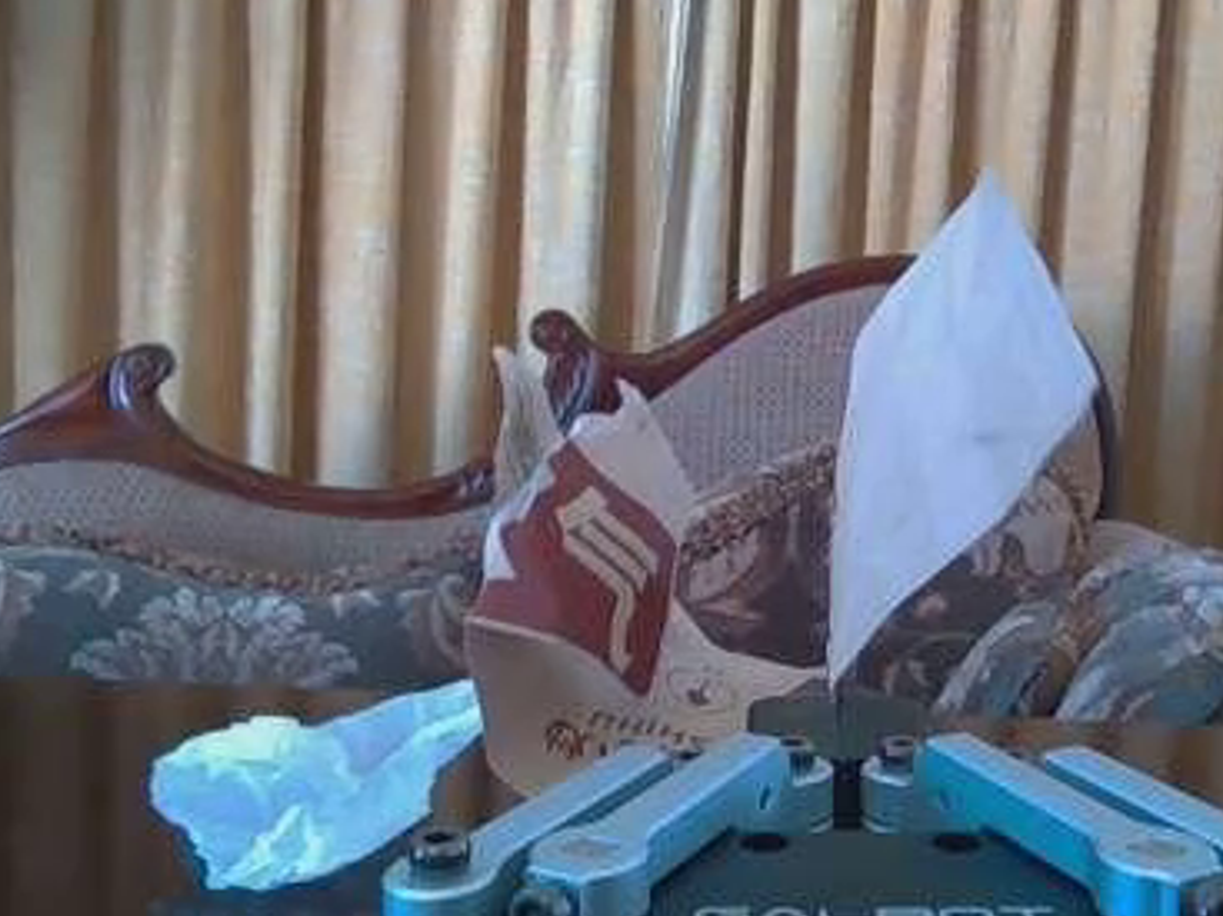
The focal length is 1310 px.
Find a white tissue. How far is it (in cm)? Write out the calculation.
Location: (281, 801)
Opposite edges: (164, 818), (434, 773)
Size in pixels = √((434 − 164)² + (818 − 773)²) = 274 px
Physical size ≈ 9.2 cm
Distance from the camera = focal length × physical size / size in pixels = 1310 × 9.2 / 274 = 44.0 cm
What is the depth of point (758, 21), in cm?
231.9
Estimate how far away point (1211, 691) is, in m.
0.994
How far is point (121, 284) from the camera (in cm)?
229.1
